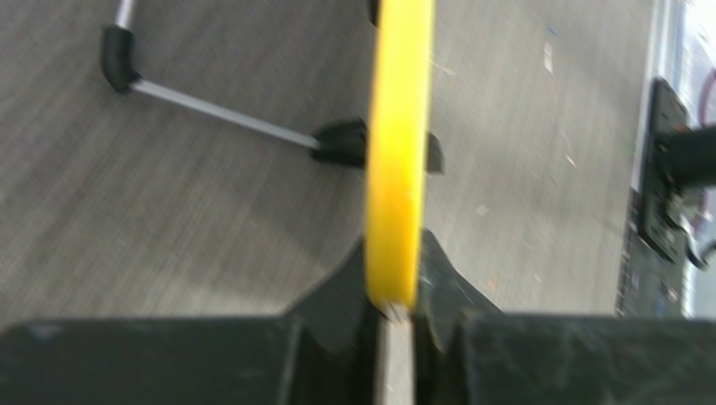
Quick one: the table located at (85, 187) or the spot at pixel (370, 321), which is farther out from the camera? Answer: The table located at (85, 187).
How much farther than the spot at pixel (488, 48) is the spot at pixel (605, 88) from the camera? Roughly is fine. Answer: 10 centimetres.
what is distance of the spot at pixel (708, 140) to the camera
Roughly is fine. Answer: 45 centimetres.
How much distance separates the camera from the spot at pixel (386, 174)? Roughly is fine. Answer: 7 centimetres.
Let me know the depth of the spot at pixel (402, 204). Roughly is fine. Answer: 7 centimetres.
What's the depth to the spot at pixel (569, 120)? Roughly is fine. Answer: 41 centimetres.
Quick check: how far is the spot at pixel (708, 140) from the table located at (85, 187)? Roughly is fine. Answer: 50 centimetres.
